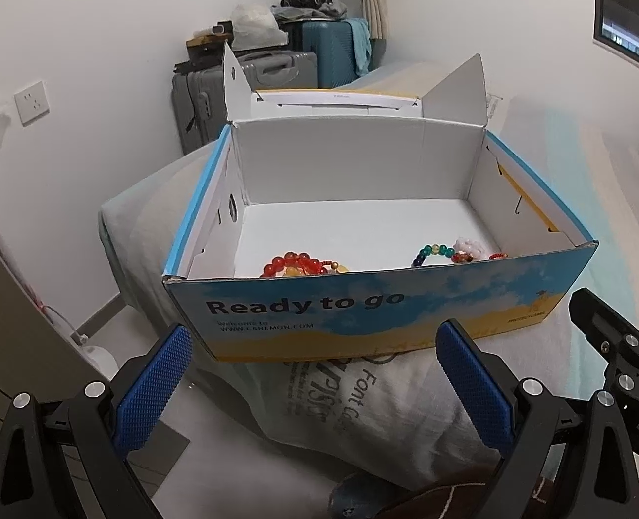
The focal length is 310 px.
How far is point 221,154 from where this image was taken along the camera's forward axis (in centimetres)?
27.5

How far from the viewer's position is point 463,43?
967 mm

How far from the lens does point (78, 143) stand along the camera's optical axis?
0.596m

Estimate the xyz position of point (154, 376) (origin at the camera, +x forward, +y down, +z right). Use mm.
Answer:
(78, 36, -50)

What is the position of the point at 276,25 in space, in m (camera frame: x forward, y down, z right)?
(0.752, -0.737, -0.132)

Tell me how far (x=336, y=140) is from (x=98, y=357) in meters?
0.949

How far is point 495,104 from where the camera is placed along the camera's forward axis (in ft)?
2.894

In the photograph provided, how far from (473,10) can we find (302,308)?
1425 mm

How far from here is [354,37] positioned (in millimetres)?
980

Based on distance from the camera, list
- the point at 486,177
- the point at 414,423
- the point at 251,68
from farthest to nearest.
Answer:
the point at 251,68, the point at 486,177, the point at 414,423

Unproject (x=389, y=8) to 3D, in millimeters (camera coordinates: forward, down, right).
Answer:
(1018, -1142, 330)

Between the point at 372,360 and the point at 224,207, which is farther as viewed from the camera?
the point at 224,207

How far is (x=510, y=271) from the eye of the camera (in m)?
0.185

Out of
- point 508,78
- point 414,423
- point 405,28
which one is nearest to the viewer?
point 414,423

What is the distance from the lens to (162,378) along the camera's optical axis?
8.3cm

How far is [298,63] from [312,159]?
2.276 ft

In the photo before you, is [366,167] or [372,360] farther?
[366,167]

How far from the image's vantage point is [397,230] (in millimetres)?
366

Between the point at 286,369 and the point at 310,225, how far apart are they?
0.176 metres

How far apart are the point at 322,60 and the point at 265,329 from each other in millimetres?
1046

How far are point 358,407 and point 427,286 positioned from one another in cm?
15.0

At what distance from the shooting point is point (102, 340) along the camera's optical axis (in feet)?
2.714

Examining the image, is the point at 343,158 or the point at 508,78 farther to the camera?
the point at 508,78
